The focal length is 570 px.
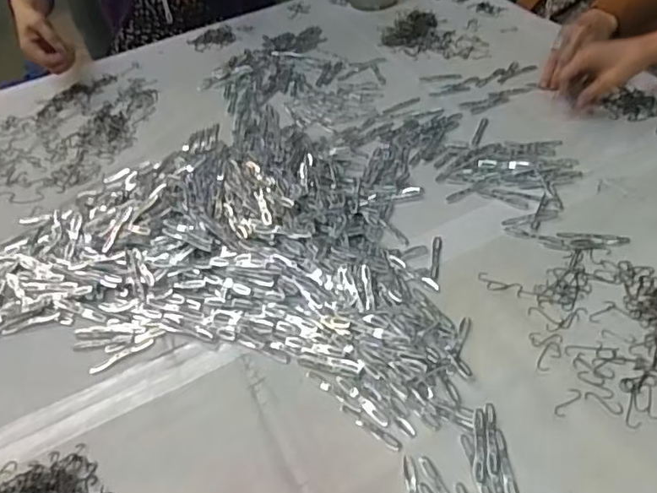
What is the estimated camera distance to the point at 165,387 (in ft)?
1.938

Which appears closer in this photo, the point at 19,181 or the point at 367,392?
the point at 367,392

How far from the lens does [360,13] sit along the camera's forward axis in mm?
1153

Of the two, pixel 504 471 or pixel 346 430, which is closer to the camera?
pixel 504 471

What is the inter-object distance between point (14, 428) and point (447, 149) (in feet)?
2.041

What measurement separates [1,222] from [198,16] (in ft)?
2.478

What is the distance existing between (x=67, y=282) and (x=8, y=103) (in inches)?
20.99

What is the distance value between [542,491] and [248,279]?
14.83 inches

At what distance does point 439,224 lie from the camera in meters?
0.702

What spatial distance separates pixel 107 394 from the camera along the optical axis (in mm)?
596

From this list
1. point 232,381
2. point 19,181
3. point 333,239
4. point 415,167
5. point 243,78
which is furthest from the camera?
point 243,78

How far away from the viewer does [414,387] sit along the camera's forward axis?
532 millimetres

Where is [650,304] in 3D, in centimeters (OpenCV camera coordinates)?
(33.6, 6.0, 56.8)

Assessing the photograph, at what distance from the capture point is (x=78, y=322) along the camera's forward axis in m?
0.676

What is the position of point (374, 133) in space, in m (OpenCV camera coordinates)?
(0.071, -0.167, 0.854)

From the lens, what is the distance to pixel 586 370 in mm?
529

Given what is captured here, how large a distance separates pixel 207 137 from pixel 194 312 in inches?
14.17

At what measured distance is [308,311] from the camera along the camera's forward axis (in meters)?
0.626

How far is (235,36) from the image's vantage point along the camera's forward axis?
1.148m

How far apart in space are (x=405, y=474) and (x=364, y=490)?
39 mm

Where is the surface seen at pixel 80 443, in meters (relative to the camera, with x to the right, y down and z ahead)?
(-0.239, 0.192, 0.557)

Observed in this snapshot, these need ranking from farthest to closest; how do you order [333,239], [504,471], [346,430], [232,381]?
[333,239], [232,381], [346,430], [504,471]
